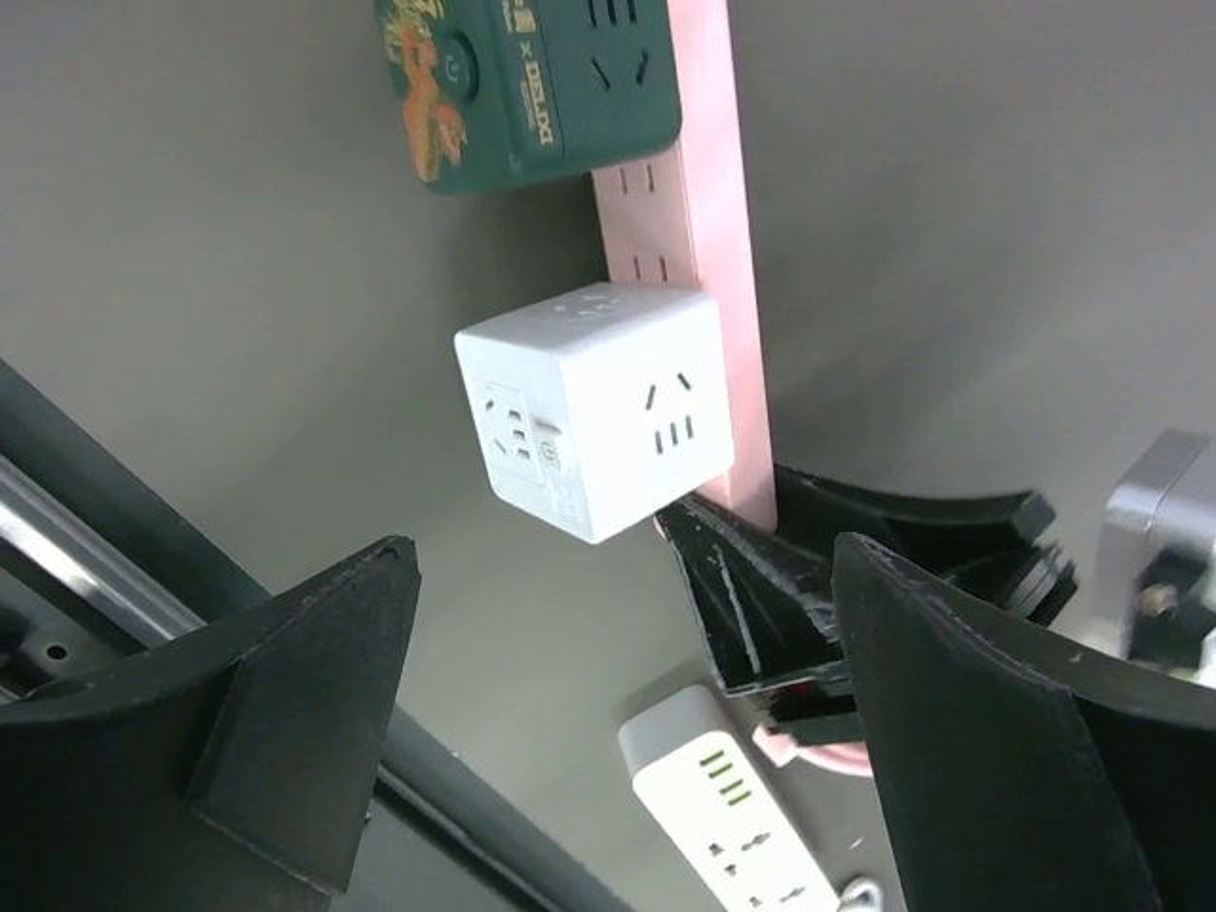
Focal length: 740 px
Width of the white cube socket @ (597, 384) please. Measure in inches. Use a full sentence.
=> The physical width of the white cube socket @ (597, 384) comes out to 3.1 inches.
How far back from the lens is the white cube socket @ (597, 384), in inches? Use a full sentence.
=> From where the picture was taken, the white cube socket @ (597, 384) is about 8.0 inches away.
